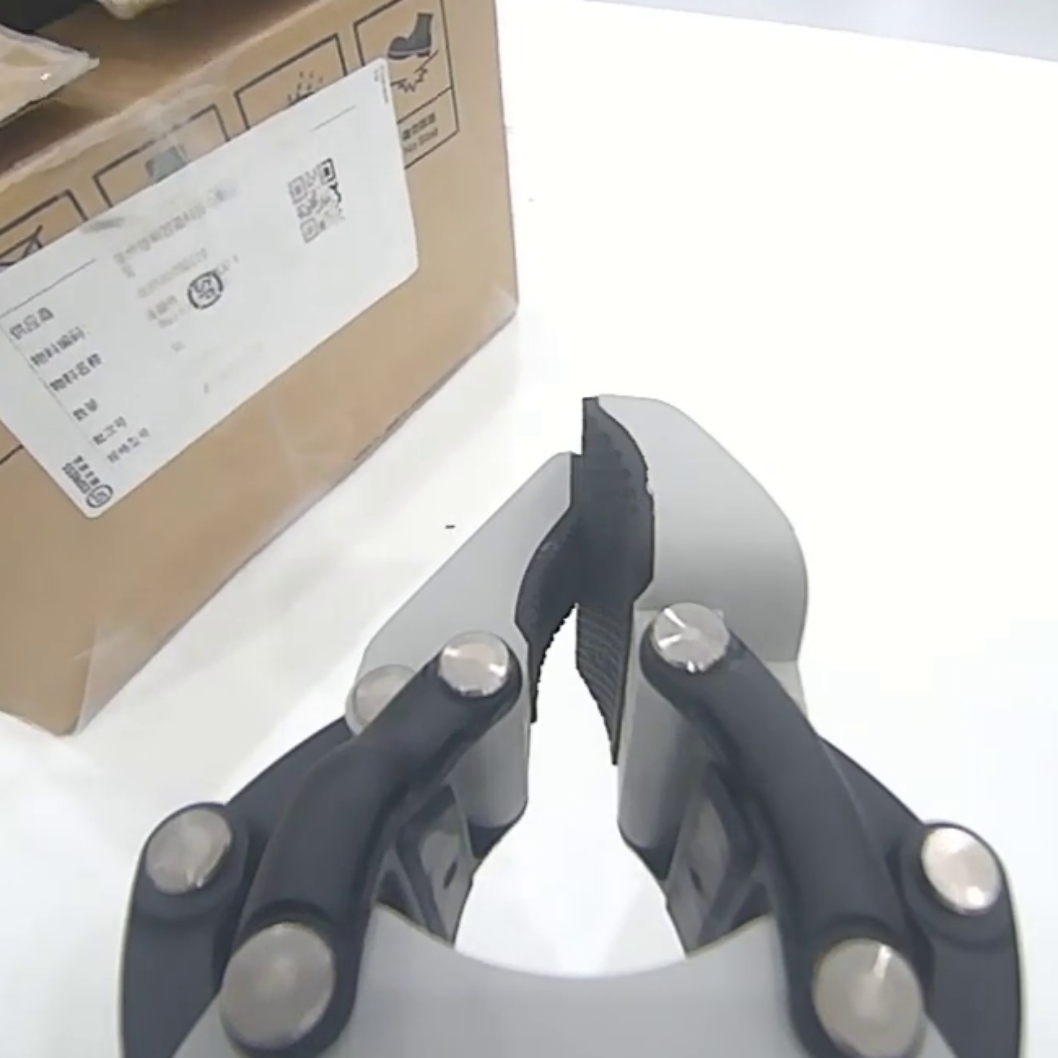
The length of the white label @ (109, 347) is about 0.13 m.
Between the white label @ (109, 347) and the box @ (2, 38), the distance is 0.07 m.
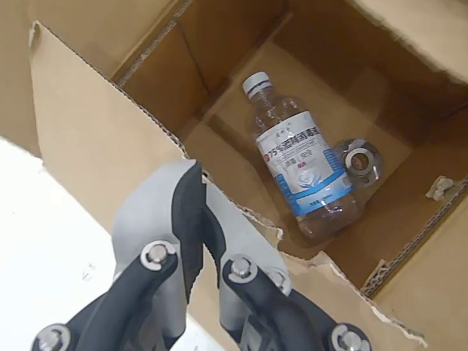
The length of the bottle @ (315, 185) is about 0.18 m.
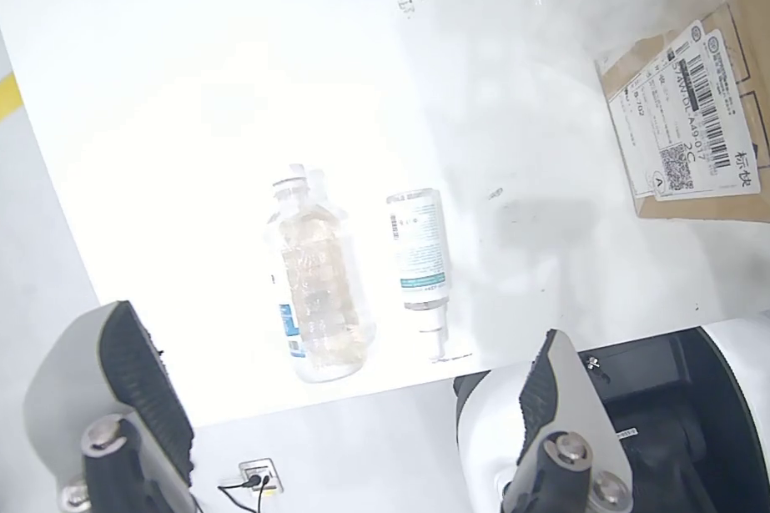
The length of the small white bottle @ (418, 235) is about 0.14 m.
